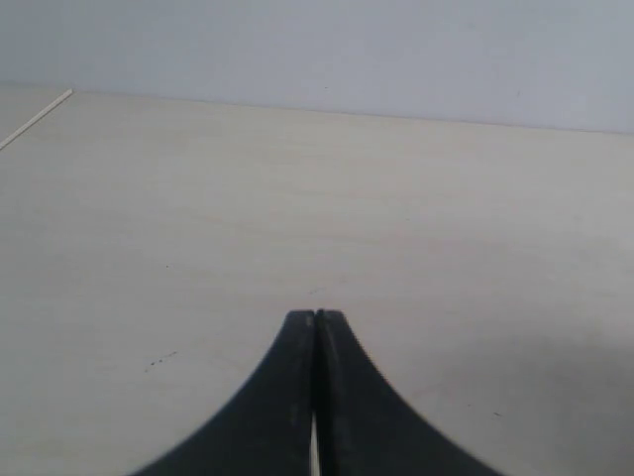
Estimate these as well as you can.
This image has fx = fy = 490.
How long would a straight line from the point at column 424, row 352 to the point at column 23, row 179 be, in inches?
16.3 in

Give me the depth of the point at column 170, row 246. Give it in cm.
41.6 cm

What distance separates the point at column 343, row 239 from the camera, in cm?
43.8 cm

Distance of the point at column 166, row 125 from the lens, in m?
0.610 m

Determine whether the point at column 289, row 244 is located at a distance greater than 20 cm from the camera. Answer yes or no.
Yes

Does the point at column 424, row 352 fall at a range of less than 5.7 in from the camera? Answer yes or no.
No

